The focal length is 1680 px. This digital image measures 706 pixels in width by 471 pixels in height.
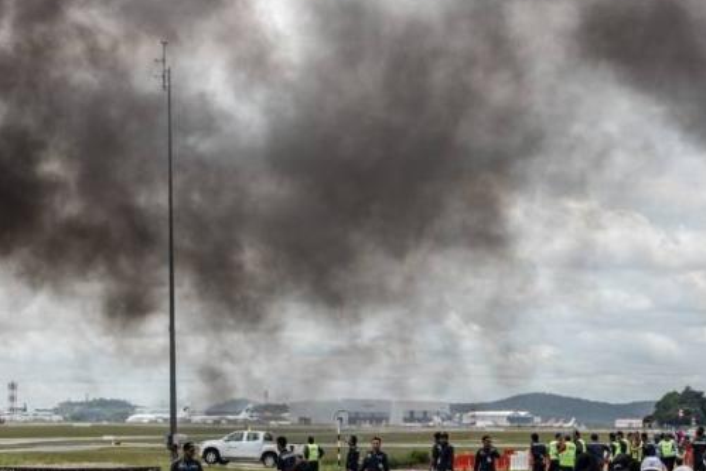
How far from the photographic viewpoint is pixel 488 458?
38.5 m

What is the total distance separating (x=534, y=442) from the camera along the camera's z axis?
1873 inches

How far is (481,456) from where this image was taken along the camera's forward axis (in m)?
38.7

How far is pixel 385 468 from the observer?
115ft

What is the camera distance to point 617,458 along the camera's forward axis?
15977 millimetres

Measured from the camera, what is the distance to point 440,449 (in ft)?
125

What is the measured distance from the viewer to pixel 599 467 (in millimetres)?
15845

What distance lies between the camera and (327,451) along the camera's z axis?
79933mm

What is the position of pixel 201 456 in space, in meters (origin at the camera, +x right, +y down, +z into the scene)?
(-6.15, 8.96, 68.38)

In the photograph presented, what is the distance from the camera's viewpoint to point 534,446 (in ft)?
156
